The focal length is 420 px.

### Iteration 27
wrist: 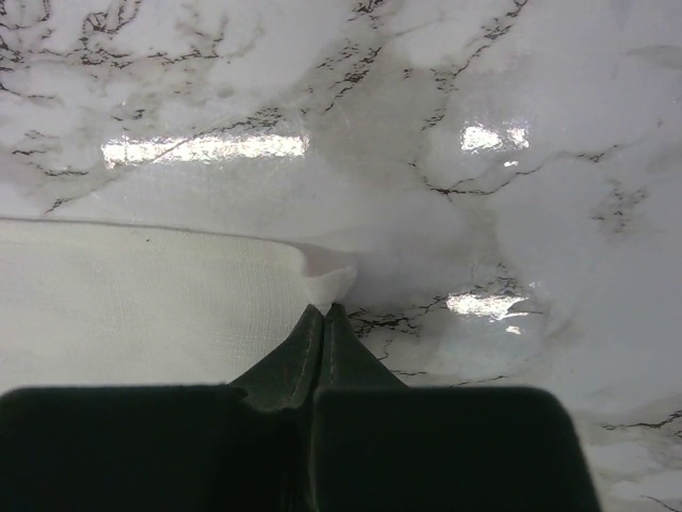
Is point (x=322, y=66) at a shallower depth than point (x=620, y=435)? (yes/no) yes
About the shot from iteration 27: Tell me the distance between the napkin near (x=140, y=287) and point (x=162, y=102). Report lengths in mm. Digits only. 70
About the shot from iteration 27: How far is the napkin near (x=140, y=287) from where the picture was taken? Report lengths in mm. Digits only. 162

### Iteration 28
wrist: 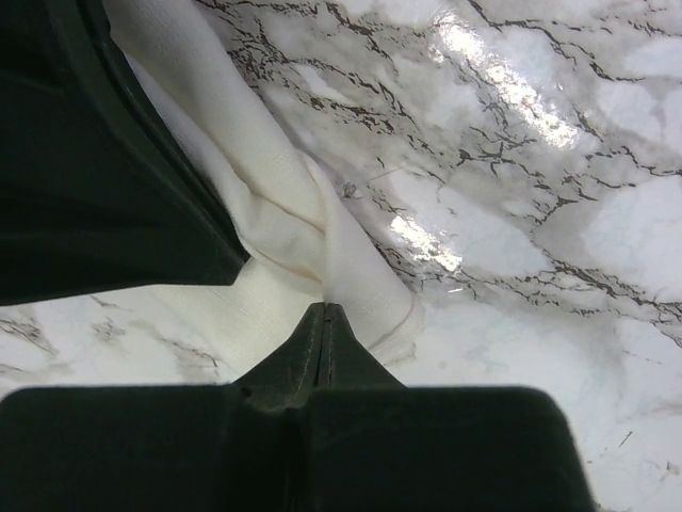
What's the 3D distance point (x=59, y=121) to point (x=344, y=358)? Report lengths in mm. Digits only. 80
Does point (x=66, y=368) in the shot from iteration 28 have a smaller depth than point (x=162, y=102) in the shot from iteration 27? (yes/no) no
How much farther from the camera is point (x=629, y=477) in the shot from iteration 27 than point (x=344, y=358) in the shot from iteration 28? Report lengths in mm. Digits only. 62
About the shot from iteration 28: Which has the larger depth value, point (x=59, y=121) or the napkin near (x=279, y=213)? napkin near (x=279, y=213)
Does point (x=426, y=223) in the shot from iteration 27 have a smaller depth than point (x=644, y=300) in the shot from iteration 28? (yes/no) yes
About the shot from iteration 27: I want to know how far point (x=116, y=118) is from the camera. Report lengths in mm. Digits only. 141
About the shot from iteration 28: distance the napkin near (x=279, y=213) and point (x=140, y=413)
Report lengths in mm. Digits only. 118
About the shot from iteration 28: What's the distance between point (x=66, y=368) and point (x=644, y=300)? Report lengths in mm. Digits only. 282
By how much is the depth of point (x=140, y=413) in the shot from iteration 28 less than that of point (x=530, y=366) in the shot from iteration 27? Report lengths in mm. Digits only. 115
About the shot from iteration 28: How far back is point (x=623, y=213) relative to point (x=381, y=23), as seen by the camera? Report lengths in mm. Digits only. 27
